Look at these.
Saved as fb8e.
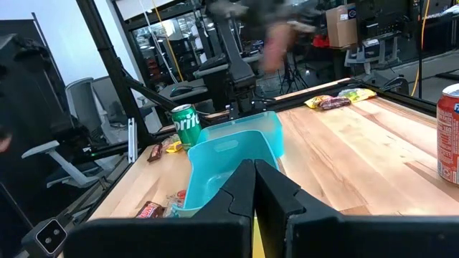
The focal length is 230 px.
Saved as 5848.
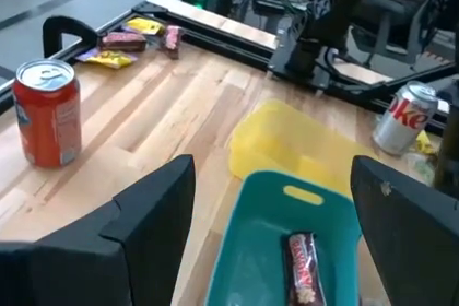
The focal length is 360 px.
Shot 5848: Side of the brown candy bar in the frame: right.
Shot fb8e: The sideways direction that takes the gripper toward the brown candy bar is left.
